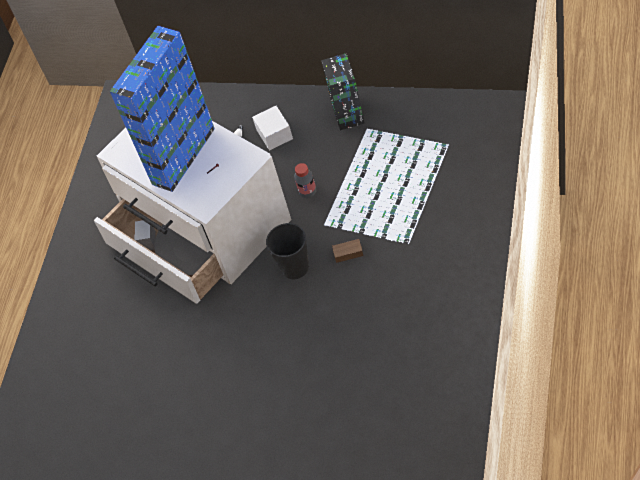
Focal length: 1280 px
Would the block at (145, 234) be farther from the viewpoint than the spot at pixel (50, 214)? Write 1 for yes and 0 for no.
0

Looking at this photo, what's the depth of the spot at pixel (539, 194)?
2.68 m.

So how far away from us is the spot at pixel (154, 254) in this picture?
2.91 m.

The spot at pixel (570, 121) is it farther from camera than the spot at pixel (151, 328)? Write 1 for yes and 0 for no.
1

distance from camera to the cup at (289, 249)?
2.94 m.

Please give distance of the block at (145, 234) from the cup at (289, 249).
0.34 m.

